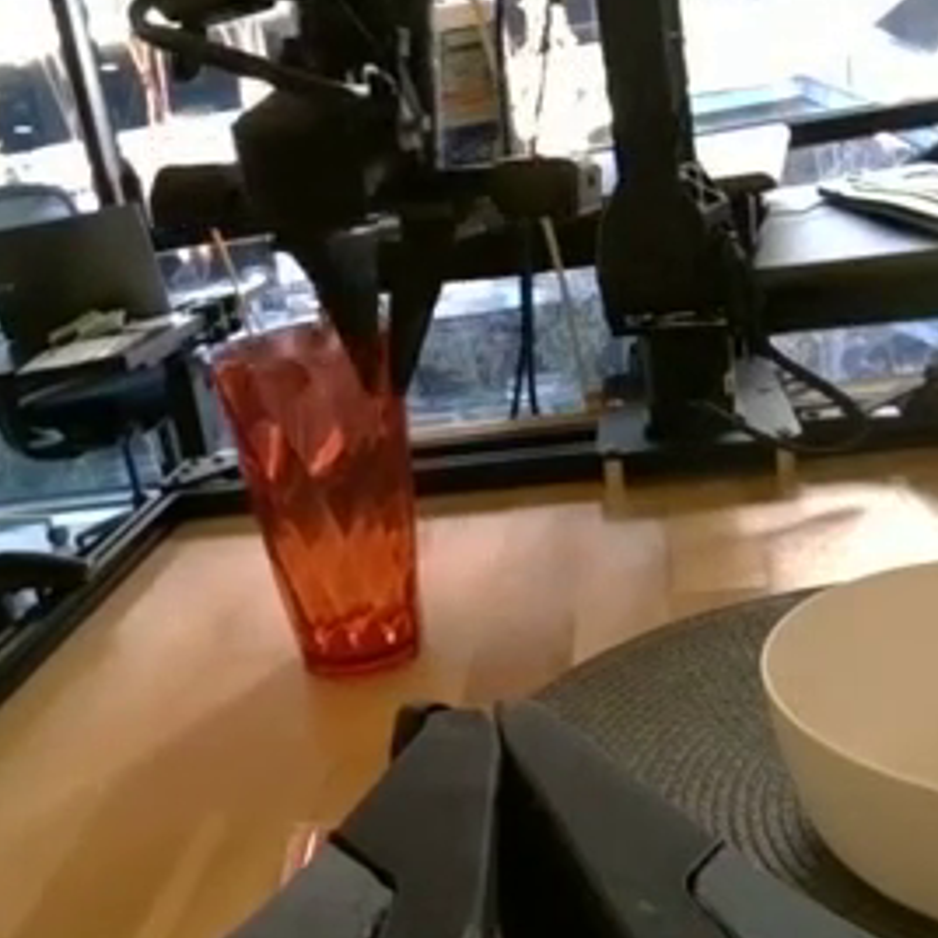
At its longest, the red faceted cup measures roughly 16.4 cm.
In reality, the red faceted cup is 7.4 cm wide.
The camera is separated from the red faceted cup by 51.2 cm.
